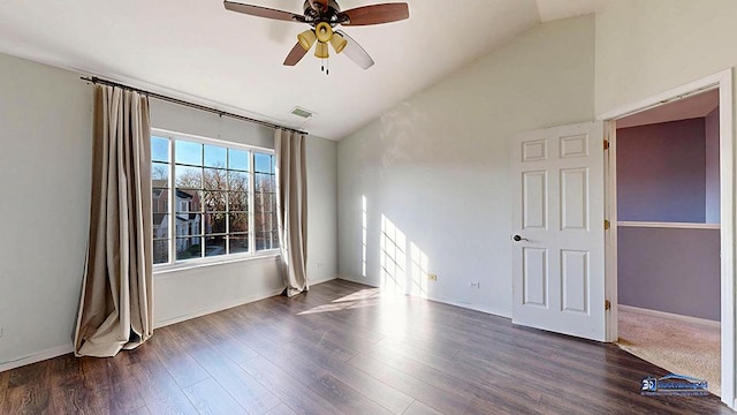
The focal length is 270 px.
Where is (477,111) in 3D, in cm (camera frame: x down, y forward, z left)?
(-124, 350, -140)

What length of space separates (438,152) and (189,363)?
11.9 feet

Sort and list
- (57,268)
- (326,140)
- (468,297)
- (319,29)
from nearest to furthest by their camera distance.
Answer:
1. (319,29)
2. (57,268)
3. (468,297)
4. (326,140)

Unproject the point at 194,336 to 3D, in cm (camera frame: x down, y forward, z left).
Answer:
(136, 288, 185)

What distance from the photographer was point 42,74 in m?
2.43

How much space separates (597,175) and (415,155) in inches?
84.5

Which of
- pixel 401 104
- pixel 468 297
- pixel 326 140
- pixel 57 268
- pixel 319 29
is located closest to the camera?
pixel 319 29

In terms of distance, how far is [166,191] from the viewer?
3250 millimetres

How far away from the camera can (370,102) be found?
400 centimetres

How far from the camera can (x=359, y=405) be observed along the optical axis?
72.4 inches

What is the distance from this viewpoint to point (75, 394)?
1.98m

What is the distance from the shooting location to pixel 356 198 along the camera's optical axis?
16.0 ft

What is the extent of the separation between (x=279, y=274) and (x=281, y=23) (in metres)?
3.28

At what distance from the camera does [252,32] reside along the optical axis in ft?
8.12

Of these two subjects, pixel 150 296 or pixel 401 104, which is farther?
pixel 401 104

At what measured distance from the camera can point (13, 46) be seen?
7.28 feet

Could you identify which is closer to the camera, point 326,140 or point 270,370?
point 270,370

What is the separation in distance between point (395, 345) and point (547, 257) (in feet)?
6.14

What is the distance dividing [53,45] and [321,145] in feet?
10.5

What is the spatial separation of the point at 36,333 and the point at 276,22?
11.4 feet

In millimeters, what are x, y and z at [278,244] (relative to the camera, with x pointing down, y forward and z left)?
(598, 4344, 1445)

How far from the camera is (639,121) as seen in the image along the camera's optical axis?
388 centimetres

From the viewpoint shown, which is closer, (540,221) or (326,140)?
(540,221)
